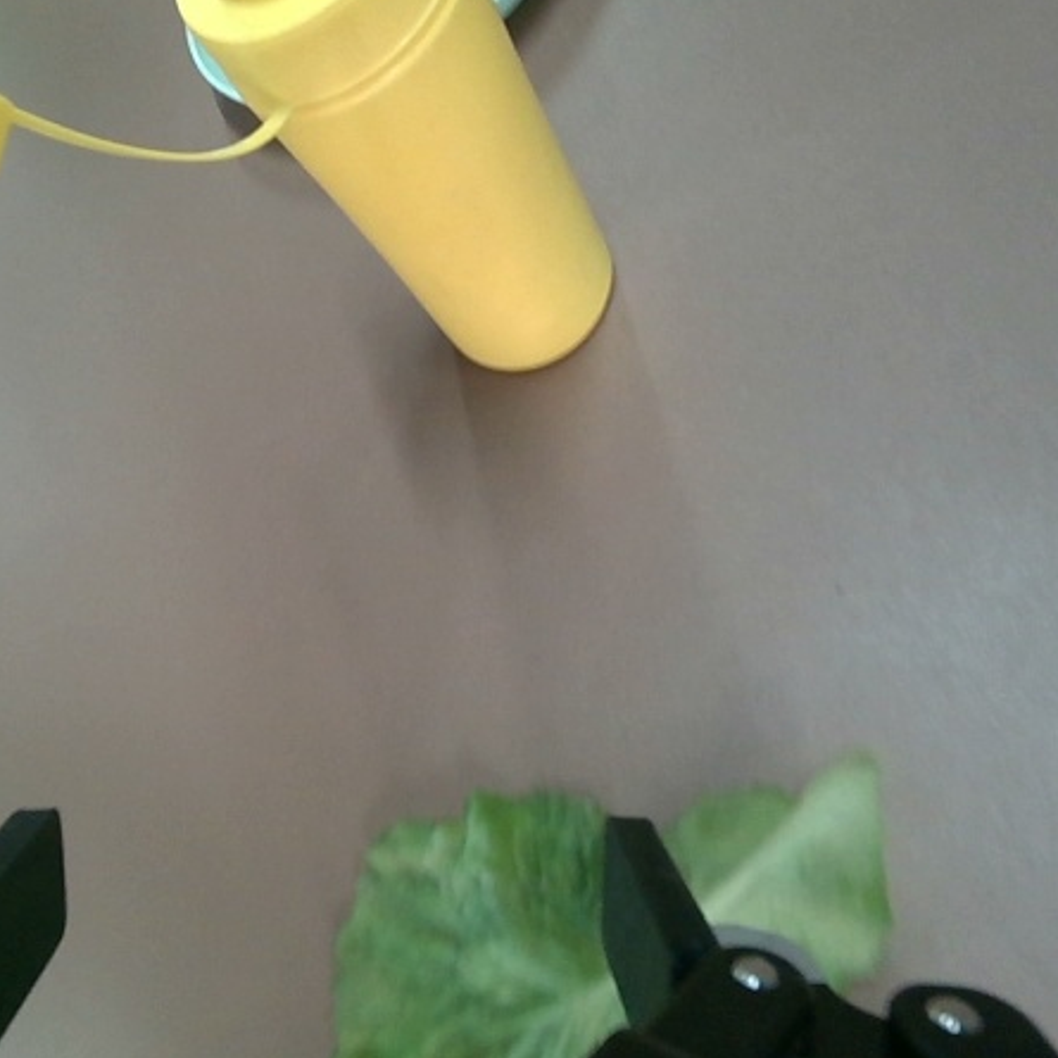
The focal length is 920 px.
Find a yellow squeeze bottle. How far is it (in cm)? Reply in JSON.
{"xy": [367, 39], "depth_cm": 18.4}
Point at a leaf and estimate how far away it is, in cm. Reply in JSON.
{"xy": [769, 859], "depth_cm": 21.8}
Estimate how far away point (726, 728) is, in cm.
25.8
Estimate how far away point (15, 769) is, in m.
0.375
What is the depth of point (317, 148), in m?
0.210
